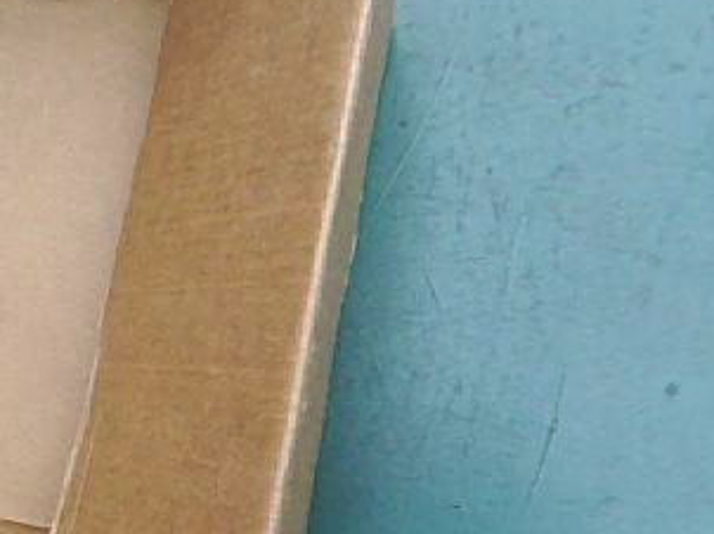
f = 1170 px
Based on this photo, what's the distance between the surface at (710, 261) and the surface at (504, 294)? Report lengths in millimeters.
Estimated: 63 mm.
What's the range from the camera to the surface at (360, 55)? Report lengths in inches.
That's 9.7 in.
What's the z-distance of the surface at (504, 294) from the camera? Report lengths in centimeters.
Its depth is about 36.1 cm.
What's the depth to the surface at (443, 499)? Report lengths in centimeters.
Depth: 34.8 cm.
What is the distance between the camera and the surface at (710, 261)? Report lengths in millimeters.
Approximately 360 mm.
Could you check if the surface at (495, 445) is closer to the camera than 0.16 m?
no
